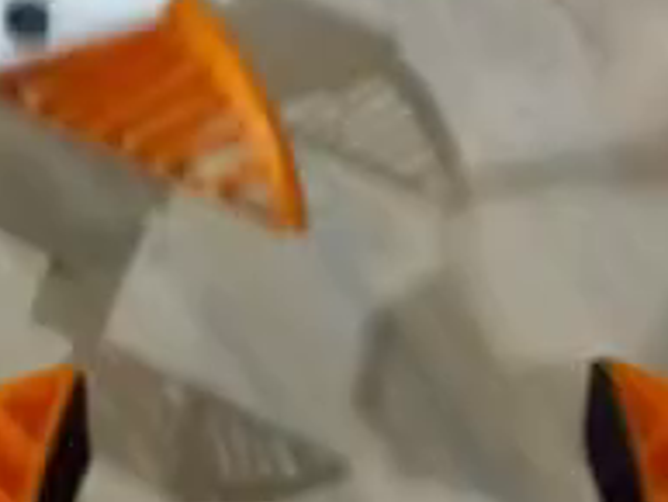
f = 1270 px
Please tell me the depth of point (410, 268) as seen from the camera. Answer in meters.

0.425 m.

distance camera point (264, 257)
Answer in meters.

0.438 m.

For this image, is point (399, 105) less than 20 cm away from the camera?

No.

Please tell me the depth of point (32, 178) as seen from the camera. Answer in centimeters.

45.9 cm.

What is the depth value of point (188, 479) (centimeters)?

45.1 cm.

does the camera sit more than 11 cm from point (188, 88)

Yes.

